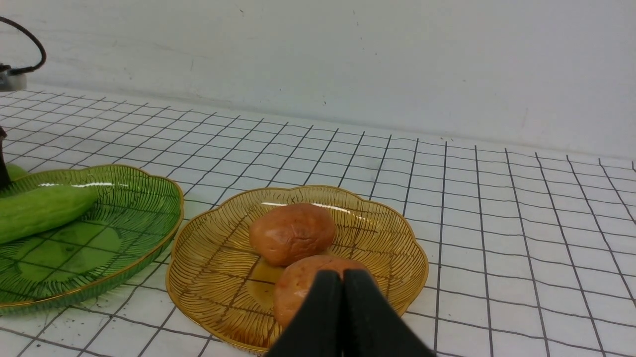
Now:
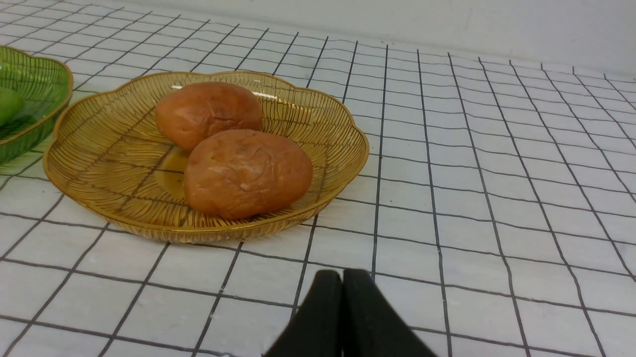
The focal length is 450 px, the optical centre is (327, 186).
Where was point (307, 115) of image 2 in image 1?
[373, 224]
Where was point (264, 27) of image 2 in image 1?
[334, 127]
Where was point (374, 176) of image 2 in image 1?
[434, 287]
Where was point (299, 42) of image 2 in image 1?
[365, 142]
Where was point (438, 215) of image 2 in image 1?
[493, 331]
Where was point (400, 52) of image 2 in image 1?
[459, 149]
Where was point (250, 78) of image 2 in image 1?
[324, 192]
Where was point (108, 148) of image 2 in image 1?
[209, 260]
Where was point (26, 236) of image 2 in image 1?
[150, 343]
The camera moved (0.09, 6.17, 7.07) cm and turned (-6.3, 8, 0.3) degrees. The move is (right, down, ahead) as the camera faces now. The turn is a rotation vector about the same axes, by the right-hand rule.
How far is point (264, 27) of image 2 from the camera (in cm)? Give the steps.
Match in image 1: (334, 127)
Lens distortion: small
With the camera's turn undone = (334, 127) rotated by (6.3, -8, -0.3) degrees = (270, 75)
Shift in y = 75 - 27 = 48 px
Pixels from centre = 75 - 186 = -111 px
Depth = (focal length · move down - pixels from centre · move ahead) / shift = (450 · 6.17 - (-111) · 7.07) / 48 = (2776.5 - (-784.77)) / 48 = 3561.27 / 48 = 74.2 cm
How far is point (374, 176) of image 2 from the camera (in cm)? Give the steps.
Match in image 1: (434, 287)
Lens distortion: small
With the camera's turn undone = (434, 287) rotated by (6.3, -8, -0.3) degrees = (368, 234)
Shift in y = 234 - 176 = 58 px
Pixels from centre = 234 - 186 = 48 px
Depth = (focal length · move down - pixels from centre · move ahead) / shift = (450 · 6.17 - 48 · 7.07) / 58 = (2776.5 - 339.36) / 58 = 2437.14 / 58 = 42.0 cm
